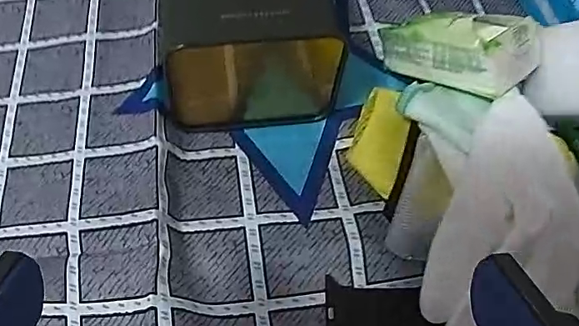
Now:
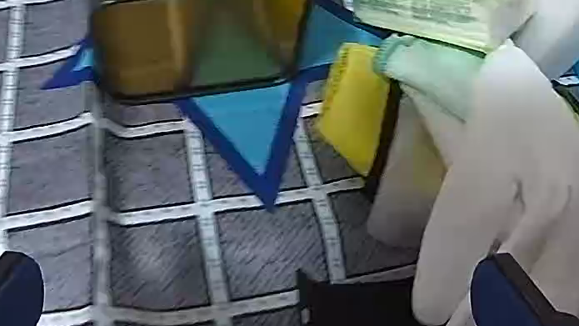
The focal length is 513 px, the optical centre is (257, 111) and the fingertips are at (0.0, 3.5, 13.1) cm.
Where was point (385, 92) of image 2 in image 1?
[405, 130]
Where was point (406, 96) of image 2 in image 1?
[423, 134]
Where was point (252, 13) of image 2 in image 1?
[297, 59]
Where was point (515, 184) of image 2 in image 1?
[508, 207]
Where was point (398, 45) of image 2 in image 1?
[418, 91]
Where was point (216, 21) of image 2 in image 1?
[265, 64]
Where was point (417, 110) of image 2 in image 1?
[432, 146]
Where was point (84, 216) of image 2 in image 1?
[150, 222]
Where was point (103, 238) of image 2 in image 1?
[165, 240]
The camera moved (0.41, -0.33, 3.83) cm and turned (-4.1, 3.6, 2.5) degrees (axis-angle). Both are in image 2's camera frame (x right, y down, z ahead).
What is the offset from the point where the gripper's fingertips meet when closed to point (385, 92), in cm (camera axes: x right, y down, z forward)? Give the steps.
Match in image 1: (405, 130)
Lens distortion: too large to triangulate
Depth by eye: about 18.8 cm
Right of the camera = (x - centre x) * depth / focal length = (385 - 257) * 18.8 / 513 = 4.7 cm
Down from the camera = (y - centre y) * depth / focal length = (92 - 111) * 18.8 / 513 = -0.7 cm
Offset = (right, down, depth) - fingertips = (4.7, -0.7, 18.8) - (0.0, 3.5, 13.1) = (4.7, -4.2, 5.7) cm
If I closed now, would that point be between the fingertips? no
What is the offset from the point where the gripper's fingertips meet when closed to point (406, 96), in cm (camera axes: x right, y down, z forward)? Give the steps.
Match in image 1: (423, 134)
Lens distortion: too large to triangulate
Depth by eye: about 18.3 cm
Right of the camera = (x - centre x) * depth / focal length = (406 - 257) * 18.3 / 513 = 5.3 cm
Down from the camera = (y - centre y) * depth / focal length = (96 - 111) * 18.3 / 513 = -0.5 cm
Offset = (right, down, depth) - fingertips = (5.3, -0.5, 18.3) - (0.0, 3.5, 13.1) = (5.3, -4.0, 5.2) cm
If I closed now, would that point be between the fingertips? no
